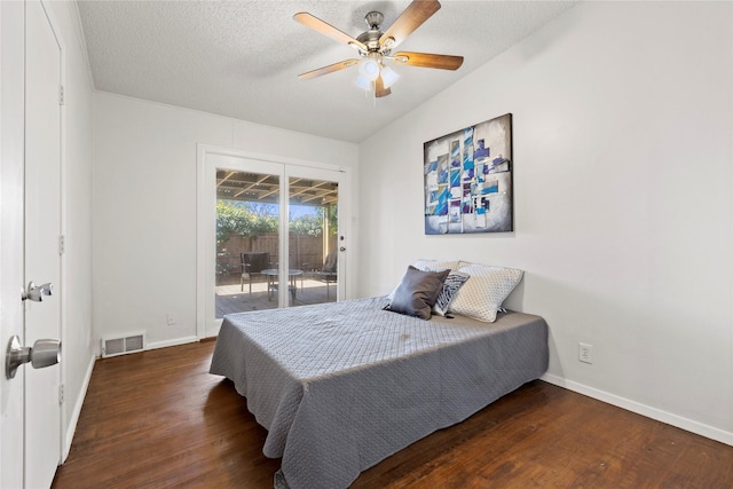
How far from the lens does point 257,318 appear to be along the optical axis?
7.59 feet

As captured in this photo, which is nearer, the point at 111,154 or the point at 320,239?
the point at 111,154

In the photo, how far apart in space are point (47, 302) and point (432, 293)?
217cm

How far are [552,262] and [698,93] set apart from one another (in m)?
1.22

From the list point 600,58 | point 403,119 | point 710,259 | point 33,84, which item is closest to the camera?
point 33,84

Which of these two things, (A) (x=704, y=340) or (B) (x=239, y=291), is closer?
(A) (x=704, y=340)

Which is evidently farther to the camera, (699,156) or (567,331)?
(567,331)

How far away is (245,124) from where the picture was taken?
366 cm

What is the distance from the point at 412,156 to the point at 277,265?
203 cm

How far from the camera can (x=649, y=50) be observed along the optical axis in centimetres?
194

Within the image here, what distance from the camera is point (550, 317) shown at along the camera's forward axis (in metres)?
2.42

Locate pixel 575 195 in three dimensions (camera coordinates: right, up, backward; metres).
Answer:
(1.46, 0.34, -2.27)

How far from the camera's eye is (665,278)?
188cm

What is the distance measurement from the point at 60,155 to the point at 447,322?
2.38 metres

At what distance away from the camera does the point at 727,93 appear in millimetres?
1672

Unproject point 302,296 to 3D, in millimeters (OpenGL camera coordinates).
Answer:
(-805, -652, -4121)

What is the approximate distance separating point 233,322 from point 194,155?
2037 mm

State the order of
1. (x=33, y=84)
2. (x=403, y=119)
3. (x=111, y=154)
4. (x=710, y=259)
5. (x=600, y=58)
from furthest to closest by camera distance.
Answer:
(x=403, y=119), (x=111, y=154), (x=600, y=58), (x=710, y=259), (x=33, y=84)

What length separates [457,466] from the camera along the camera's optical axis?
4.96 feet

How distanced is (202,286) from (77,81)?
1.98 metres

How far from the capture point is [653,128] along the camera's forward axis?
6.30ft

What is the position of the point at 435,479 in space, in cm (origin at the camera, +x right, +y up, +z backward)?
(30, -103, -143)

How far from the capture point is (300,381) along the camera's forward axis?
4.42 feet
